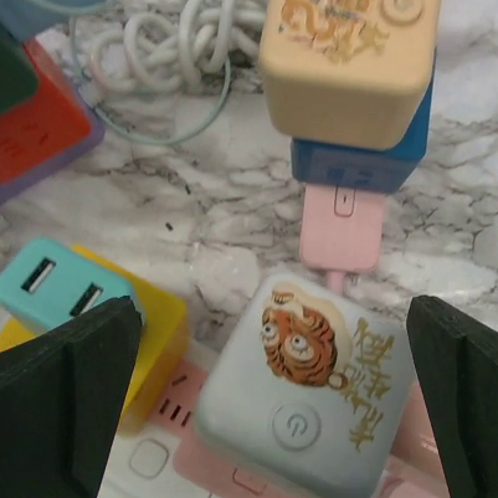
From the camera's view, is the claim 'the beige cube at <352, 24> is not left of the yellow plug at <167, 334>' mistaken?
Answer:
no
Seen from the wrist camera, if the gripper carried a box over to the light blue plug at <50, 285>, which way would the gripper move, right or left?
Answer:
left
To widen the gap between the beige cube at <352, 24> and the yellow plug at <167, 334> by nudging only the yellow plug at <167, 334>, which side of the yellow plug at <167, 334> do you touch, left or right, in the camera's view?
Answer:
right
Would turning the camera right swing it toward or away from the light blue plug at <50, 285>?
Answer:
away from
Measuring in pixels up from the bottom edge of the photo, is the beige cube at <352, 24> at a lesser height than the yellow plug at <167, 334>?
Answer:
no
